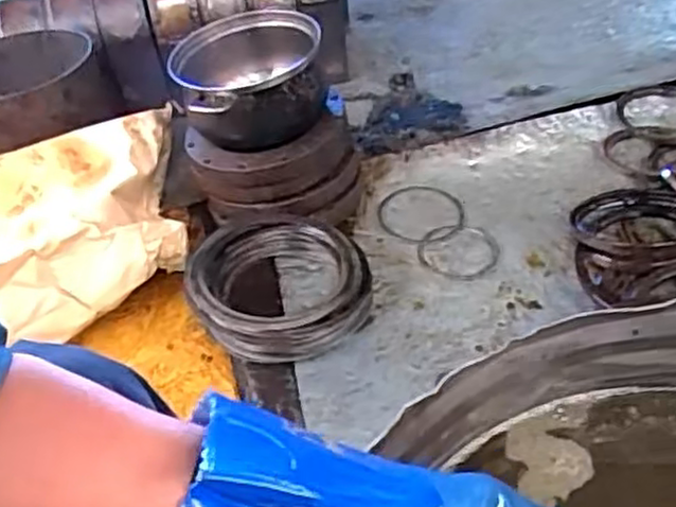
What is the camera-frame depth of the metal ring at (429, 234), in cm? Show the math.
Edges: (375, 215), (466, 215)
Actual size parallel to the image plane: about 14.0 cm
Size in pixels = 466 - 375 = 91 px
Focal length: about 740 px
Depth = focal length * actual size / size in pixels = 740 * 14.0 / 91 = 113.8 cm
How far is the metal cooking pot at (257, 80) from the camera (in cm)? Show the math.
Edges: (169, 81), (327, 82)
Actual size parallel to the image plane: about 23.9 cm
Size in pixels = sqrt((327 - 169)^2 + (82 - 81)^2) = 158 px
Depth = focal length * actual size / size in pixels = 740 * 23.9 / 158 = 111.9 cm
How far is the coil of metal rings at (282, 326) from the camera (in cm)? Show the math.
Edges: (184, 290), (371, 290)
Actual size parallel to the image plane: about 24.7 cm
Size in pixels = 371 - 184 = 187 px
Depth = focal length * actual size / size in pixels = 740 * 24.7 / 187 = 97.7 cm
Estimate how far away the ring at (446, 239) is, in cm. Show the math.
Edges: (416, 252), (502, 252)
Actual size parallel to the image plane: about 12.4 cm
Size in pixels = 502 - 416 = 86 px
Depth = focal length * actual size / size in pixels = 740 * 12.4 / 86 = 106.7 cm
